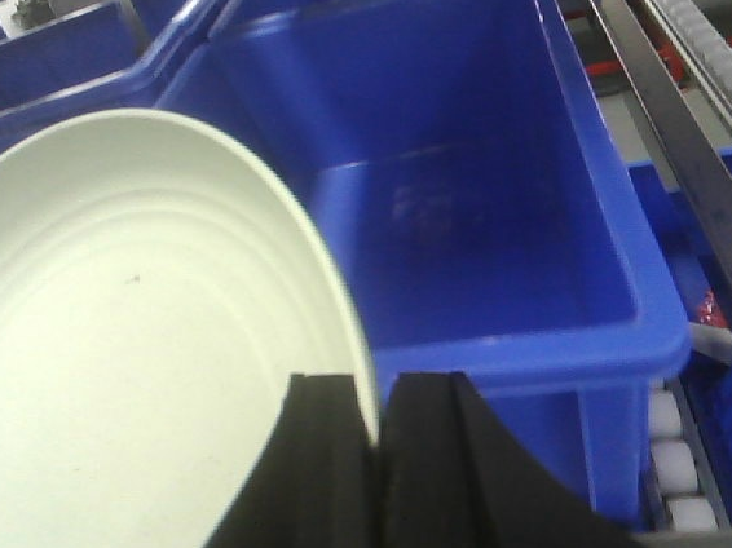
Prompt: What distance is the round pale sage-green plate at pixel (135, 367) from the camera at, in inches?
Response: Roughly 7.5 in.

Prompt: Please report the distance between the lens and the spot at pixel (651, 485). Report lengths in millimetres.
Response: Roughly 393 mm.

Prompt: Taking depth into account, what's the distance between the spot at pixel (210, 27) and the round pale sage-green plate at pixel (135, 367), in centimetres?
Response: Roughly 60.7 cm.

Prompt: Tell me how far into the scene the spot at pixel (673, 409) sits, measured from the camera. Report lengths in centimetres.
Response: Roughly 41.8 cm.

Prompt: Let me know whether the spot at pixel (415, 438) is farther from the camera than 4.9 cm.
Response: Yes.

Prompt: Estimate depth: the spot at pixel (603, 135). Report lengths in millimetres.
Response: Roughly 350 mm.

